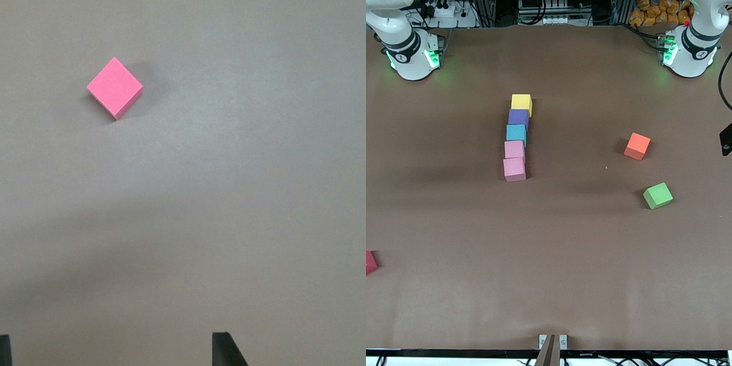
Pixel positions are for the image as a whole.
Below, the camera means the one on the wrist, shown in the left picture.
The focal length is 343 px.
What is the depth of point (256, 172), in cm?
56.7
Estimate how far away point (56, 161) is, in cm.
57.6
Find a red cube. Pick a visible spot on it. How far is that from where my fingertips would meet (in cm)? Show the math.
Where the fingertips would meet: pixel (113, 338), depth ~ 16.4 cm
Red cube: pixel (115, 87), depth ~ 49.5 cm
Ahead = object depth - fingertip depth = 49.5 - 16.4 = 33.1 cm
Right of the fingertips ~ -1.9 cm
Down from the fingertips ~ -24.2 cm
Distance = sqrt(ahead**2 + right**2 + down**2) = sqrt(33.1**2 + (-1.9)**2 + (-24.2)**2) = 41.0 cm
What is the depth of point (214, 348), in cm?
15.9
